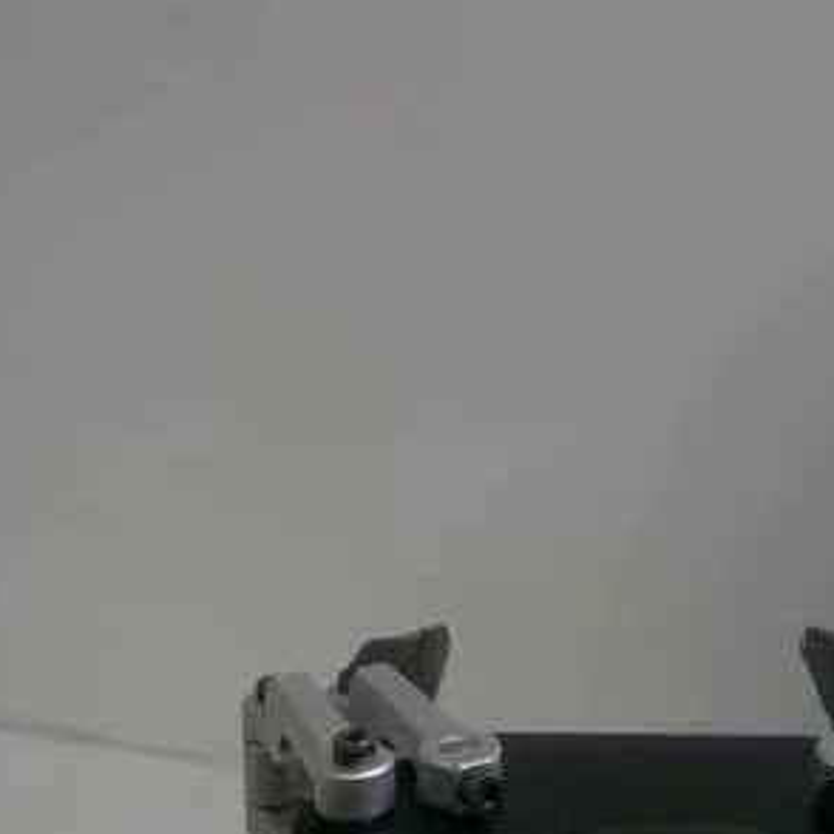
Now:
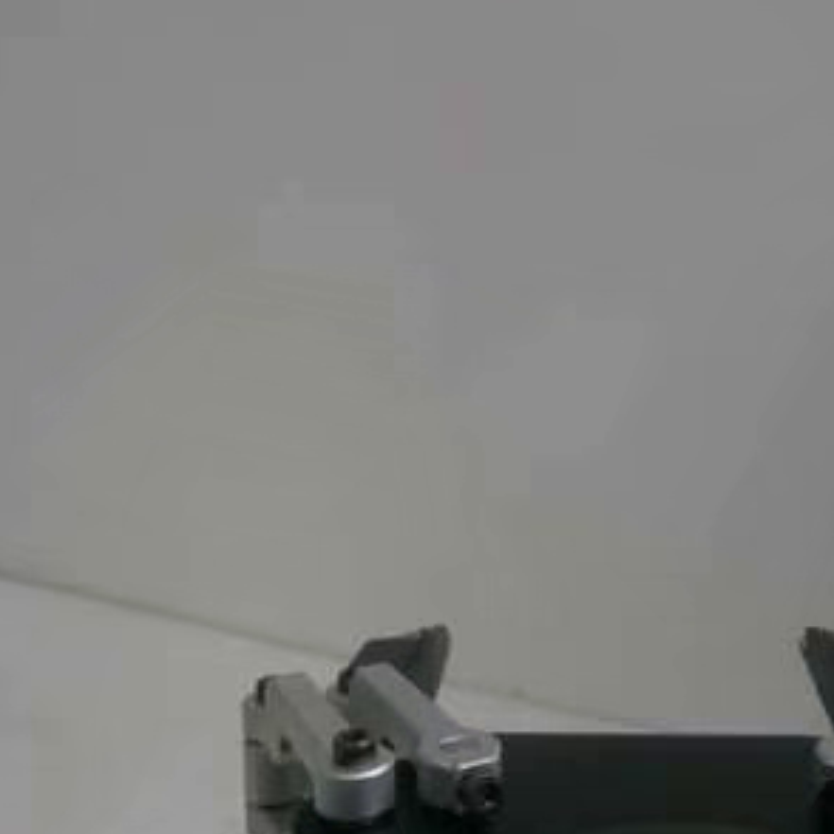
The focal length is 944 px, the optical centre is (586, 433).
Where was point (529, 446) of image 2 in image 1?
[407, 559]
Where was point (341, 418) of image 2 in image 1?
[232, 541]
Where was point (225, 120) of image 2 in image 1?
[112, 271]
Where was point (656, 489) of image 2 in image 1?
[526, 593]
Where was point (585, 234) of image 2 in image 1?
[449, 366]
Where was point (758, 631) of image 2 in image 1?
[627, 717]
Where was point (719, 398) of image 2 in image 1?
[578, 508]
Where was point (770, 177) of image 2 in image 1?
[611, 310]
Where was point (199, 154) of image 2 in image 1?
[89, 303]
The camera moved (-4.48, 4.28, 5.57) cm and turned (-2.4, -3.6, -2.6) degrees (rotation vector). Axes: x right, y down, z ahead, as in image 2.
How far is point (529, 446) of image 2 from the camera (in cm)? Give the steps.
Match in image 1: (407, 559)
Lens distortion: small
Corrected for the turn = (407, 559) rotated by (2.4, 3.6, 2.6) degrees = (464, 511)
Parallax in x = 464 − 529 = -65 px
Pixels from centre = 464 − 586 = -122 px
Depth = (focal length × move right − pixels from centre × move ahead) ÷ parallax = (944 × (-4.48) − (-122) × 5.57) ÷ (-65) = (-4229.12 − (-679.54)) ÷ (-65) = -3549.58 ÷ (-65) = 54.6 cm
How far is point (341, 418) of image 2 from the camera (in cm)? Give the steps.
Match in image 1: (232, 541)
Lens distortion: small
Corrected for the turn = (232, 541) rotated by (2.4, 3.6, 2.6) degrees = (296, 485)
Parallax in y = 485 − 418 = 67 px
Pixels from centre = 485 − 433 = 52 px
Depth = (focal length × move down − pixels from centre × move ahead) ÷ parallax = (944 × 4.28 − 52 × 5.57) ÷ 67 = (4040.32 − 289.64) ÷ 67 = 3750.68 ÷ 67 = 56.0 cm
